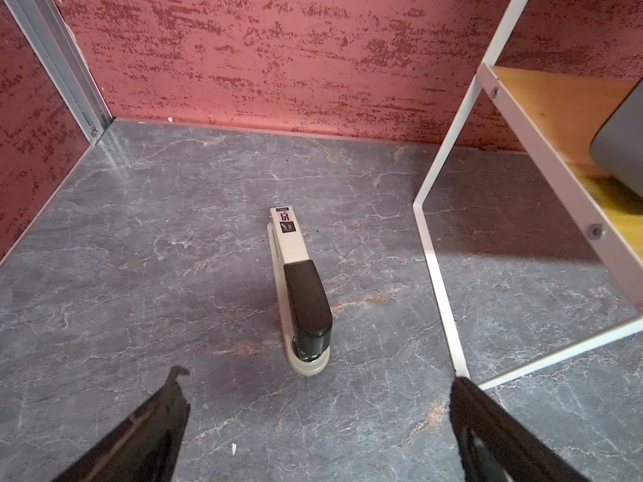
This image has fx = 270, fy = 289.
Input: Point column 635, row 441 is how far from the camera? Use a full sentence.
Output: The distance from the camera to point column 635, row 441 is 0.226 m.
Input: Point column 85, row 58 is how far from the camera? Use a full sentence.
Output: The distance from the camera to point column 85, row 58 is 0.362 m.
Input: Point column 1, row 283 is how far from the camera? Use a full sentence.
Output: The distance from the camera to point column 1, row 283 is 0.239 m.
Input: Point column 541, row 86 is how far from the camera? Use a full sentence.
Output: The distance from the camera to point column 541, row 86 is 0.210 m.
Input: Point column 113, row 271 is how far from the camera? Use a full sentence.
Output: The distance from the camera to point column 113, row 271 is 0.258 m.
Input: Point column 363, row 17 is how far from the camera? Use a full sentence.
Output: The distance from the camera to point column 363, row 17 is 0.337 m.
